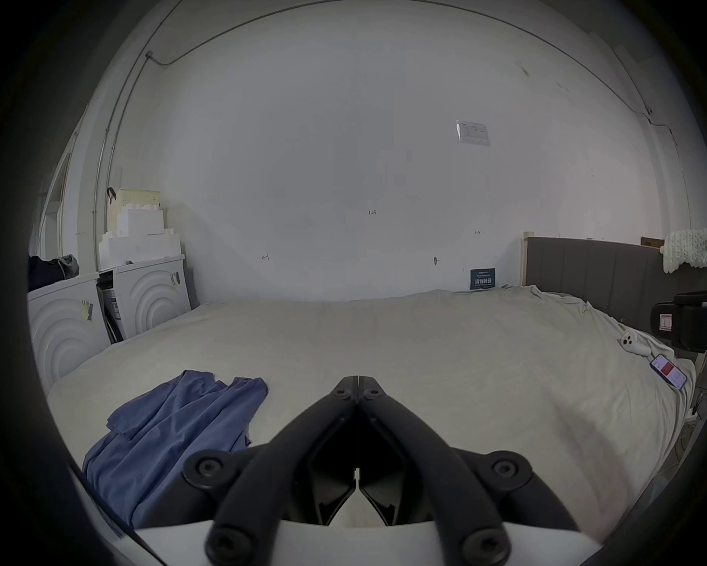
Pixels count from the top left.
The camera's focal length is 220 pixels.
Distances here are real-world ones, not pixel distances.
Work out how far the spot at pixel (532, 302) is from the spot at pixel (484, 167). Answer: The distance is about 0.830 m.
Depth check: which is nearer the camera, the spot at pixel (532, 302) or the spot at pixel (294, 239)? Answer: I'd say the spot at pixel (532, 302).
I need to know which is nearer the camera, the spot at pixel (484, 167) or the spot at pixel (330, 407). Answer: I'd say the spot at pixel (330, 407).
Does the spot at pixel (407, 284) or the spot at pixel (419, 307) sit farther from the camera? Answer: The spot at pixel (407, 284) is further.
